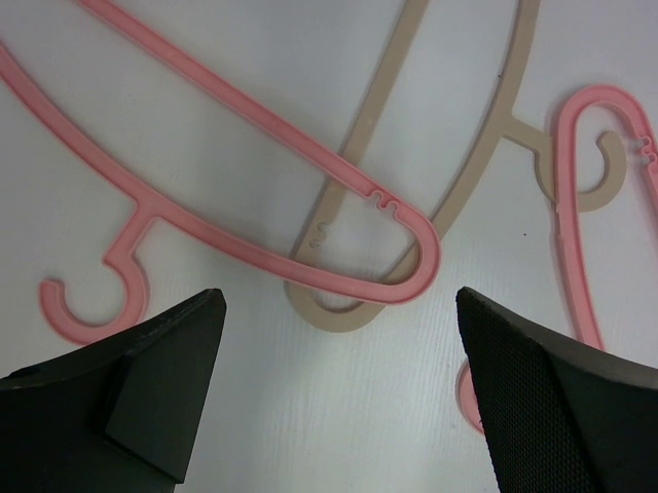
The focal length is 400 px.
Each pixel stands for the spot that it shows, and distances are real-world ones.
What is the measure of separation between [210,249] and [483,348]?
236 millimetres

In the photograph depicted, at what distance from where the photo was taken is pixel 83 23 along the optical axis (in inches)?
11.83

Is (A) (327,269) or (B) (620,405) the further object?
(A) (327,269)

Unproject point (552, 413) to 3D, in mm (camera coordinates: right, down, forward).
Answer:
(45, 34, 82)

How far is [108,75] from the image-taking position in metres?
0.302

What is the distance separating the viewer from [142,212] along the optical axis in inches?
11.90

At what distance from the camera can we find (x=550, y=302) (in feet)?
1.094

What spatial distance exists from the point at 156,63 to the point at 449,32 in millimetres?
234

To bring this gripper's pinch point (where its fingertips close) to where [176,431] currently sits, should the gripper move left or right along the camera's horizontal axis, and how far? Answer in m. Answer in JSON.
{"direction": "left", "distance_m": 0.045}

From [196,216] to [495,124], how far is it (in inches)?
9.84

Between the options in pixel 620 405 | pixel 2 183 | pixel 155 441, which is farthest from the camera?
pixel 2 183

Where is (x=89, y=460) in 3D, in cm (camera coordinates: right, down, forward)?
(-4.6, 4.0, 7.5)

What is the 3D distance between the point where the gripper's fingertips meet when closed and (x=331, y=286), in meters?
0.163

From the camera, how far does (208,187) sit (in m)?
0.309

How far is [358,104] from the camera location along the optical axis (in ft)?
1.046

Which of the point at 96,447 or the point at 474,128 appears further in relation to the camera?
the point at 474,128

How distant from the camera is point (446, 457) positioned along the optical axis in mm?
327

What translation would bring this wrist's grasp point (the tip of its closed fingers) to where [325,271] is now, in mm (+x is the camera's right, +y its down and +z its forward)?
(-8, 0, 161)

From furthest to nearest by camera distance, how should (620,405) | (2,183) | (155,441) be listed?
(2,183), (155,441), (620,405)

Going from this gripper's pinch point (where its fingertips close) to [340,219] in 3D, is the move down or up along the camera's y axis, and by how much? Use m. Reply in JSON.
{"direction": "up", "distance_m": 0.041}

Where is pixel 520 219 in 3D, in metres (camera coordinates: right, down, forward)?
(0.155, -0.023, 0.331)

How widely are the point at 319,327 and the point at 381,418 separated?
91 mm

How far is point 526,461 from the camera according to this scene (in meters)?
0.093

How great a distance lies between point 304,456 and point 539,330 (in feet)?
0.894

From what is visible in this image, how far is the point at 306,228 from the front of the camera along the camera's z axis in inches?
12.40

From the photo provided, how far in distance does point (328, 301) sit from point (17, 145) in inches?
10.28

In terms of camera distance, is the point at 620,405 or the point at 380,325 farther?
the point at 380,325
